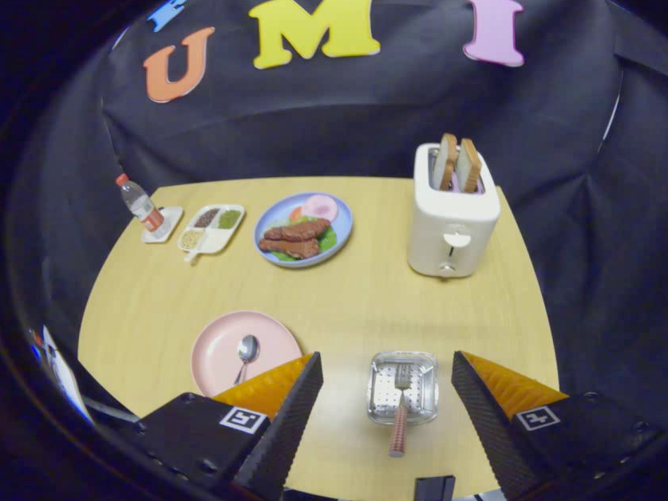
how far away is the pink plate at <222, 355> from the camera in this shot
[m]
0.370 m
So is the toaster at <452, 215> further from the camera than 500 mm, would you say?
no
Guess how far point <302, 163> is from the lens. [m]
0.739 m
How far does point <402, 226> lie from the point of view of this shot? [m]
0.508 m
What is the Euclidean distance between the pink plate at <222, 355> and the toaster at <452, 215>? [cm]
43.2 cm
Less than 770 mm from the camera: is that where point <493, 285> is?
yes
